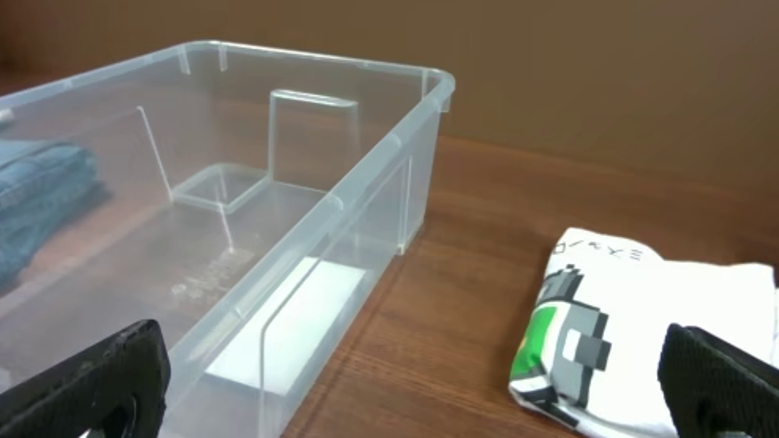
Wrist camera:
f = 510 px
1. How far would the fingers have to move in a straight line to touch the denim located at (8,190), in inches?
about 15.5 inches
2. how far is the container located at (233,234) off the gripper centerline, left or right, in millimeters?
167 millimeters left
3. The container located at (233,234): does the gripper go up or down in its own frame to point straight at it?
down
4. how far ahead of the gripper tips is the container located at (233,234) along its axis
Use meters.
about 0.297 meters
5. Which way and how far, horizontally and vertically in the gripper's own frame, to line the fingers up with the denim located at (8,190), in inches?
11.6 inches left / 3.8 inches down
